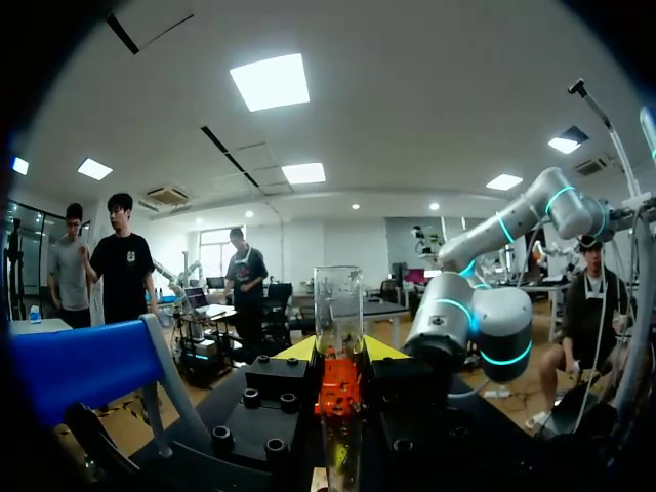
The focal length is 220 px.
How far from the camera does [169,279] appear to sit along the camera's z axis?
205.5cm

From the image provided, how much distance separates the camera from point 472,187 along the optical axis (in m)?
3.630

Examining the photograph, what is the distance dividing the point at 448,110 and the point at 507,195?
11.587 ft

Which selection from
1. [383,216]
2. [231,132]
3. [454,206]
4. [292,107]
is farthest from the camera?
[383,216]

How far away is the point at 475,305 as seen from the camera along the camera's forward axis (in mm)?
305

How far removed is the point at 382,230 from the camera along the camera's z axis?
212.77 inches

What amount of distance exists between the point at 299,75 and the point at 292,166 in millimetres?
1641

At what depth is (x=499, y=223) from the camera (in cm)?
49.1

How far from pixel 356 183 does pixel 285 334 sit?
113.68 inches

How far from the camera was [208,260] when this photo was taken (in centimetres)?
527.0

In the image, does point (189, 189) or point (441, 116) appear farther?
point (189, 189)

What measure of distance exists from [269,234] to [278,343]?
13.393 feet

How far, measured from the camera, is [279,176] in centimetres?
317.5

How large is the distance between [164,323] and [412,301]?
5.556 metres

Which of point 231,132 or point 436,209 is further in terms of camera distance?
point 436,209

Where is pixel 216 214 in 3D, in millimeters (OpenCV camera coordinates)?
(-2697, -932, 4216)

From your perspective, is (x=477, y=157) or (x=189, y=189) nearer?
(x=477, y=157)

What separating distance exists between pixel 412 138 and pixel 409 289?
11.168 ft

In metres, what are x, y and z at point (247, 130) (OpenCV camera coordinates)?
(-0.996, -1.378, 1.936)

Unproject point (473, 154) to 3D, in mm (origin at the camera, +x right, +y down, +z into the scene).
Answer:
(1942, -1487, 2462)

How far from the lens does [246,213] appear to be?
4.407m

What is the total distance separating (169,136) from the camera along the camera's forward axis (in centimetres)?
160.5

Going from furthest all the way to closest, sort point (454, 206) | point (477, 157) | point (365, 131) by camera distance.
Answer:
point (454, 206) → point (477, 157) → point (365, 131)
